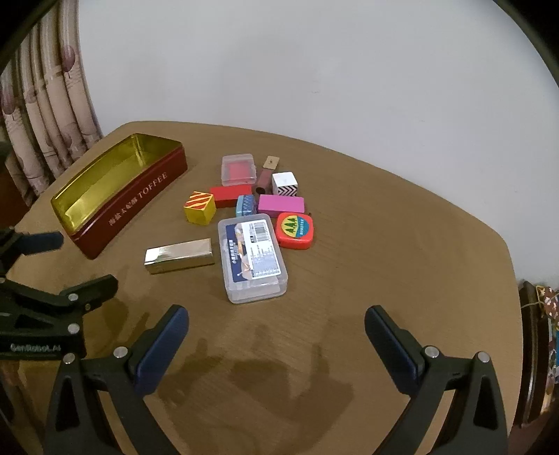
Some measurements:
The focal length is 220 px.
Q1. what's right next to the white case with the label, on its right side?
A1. a red rounded object with yellow markings

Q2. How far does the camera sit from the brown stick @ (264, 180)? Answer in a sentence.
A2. Its depth is about 30.8 centimetres.

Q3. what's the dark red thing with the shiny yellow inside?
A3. an open, empty box

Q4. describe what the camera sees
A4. A brown table with a group of small colourful blocks and cases and an open box on it, with black gripper fingers at the bottom and another black robot arm at the left.

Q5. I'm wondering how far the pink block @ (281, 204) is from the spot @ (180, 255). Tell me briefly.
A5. Estimated: 14.1 centimetres.

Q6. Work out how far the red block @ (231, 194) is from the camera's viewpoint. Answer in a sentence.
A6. I'd estimate 29.0 centimetres.

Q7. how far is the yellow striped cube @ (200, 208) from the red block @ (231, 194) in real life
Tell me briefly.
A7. About 5.4 centimetres apart.

